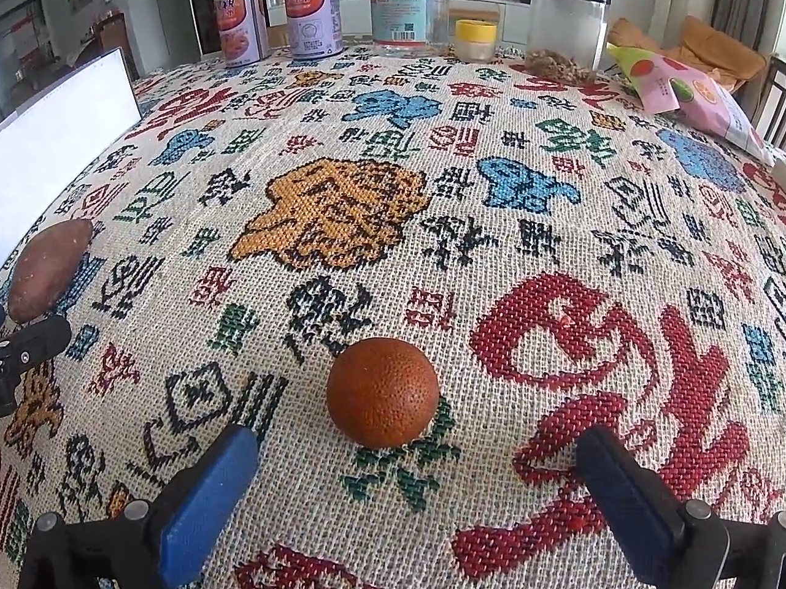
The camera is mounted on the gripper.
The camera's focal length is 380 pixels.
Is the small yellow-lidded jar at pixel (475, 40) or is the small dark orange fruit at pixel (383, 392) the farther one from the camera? small yellow-lidded jar
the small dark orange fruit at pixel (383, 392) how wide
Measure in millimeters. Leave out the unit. 31
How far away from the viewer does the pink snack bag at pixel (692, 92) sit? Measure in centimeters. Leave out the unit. 24
